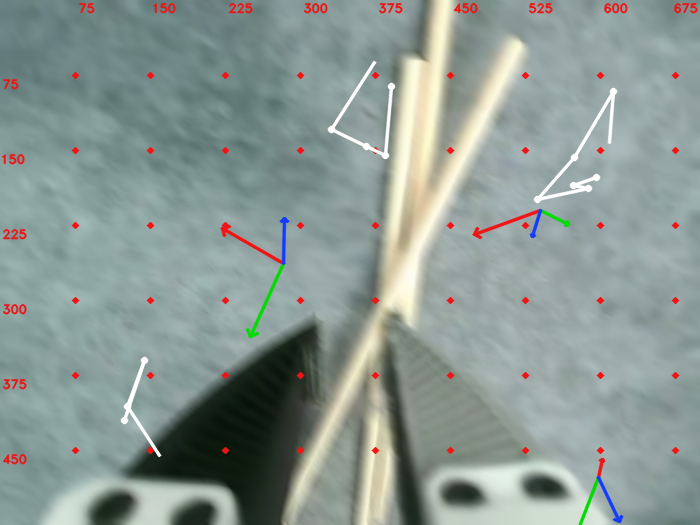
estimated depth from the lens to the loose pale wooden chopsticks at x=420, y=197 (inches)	5.8
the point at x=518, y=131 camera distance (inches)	5.5
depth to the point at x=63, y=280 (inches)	6.5
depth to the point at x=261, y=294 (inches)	6.5
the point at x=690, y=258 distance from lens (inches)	6.0
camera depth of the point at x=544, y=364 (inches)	6.7
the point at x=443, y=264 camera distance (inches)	6.2
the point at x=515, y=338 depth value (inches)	6.5
